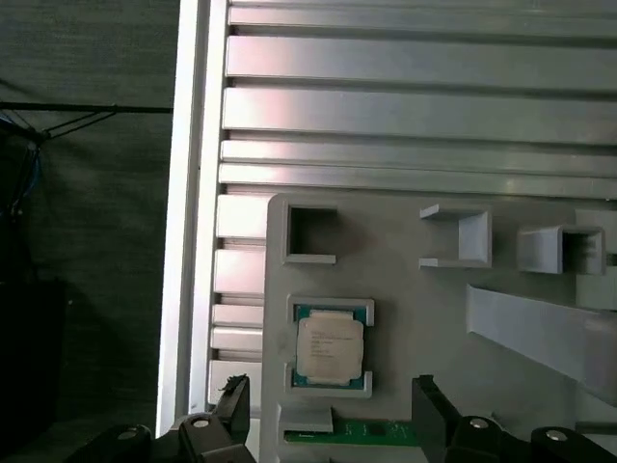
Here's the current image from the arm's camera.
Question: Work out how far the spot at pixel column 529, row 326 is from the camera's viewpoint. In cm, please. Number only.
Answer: 19.2

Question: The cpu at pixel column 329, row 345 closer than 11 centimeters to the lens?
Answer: nope

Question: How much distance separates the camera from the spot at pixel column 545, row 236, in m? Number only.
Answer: 0.239

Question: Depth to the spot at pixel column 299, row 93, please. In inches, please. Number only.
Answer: 11.0

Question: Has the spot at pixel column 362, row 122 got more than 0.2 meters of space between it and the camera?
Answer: yep

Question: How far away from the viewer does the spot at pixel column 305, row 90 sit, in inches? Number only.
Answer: 11.0

